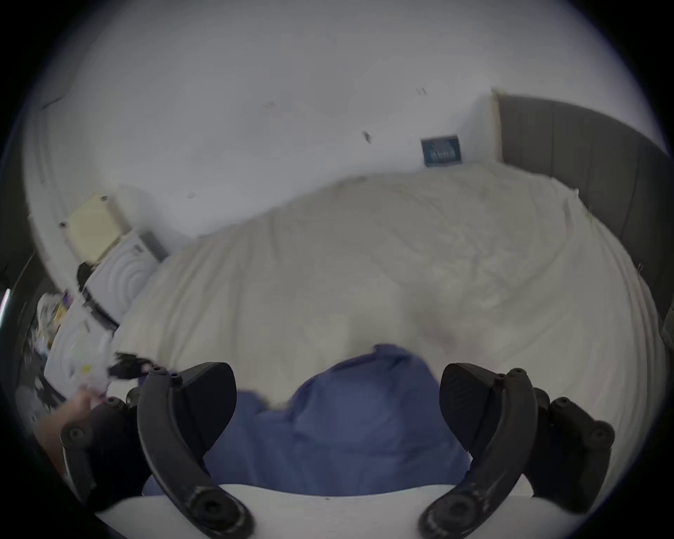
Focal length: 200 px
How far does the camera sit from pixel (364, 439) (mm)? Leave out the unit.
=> 162
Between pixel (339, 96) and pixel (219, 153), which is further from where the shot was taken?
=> pixel (219, 153)
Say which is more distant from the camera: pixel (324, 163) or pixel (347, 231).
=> pixel (324, 163)
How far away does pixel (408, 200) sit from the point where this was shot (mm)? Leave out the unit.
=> 480
